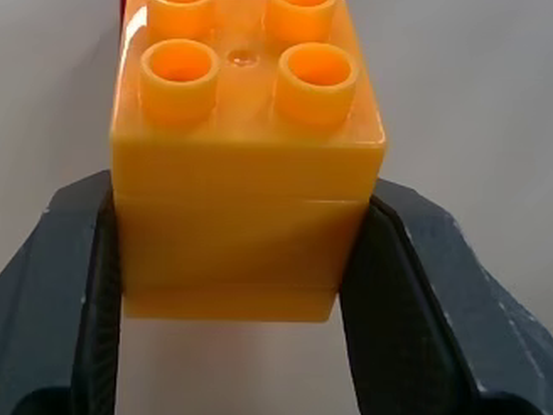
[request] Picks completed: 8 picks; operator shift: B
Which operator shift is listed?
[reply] The operator shift listed is B.
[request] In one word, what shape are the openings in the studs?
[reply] Round
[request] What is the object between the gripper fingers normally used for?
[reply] Building things in play
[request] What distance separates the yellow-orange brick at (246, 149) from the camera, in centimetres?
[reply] 7.7 cm
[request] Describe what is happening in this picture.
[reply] A shiny yellow-orange toy brick sits between two dark gripper fingers, one on each side. Round hollow studs stick up from the top of the brick. The background is a plain, pale grey surface.
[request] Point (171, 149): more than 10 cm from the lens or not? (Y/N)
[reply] N
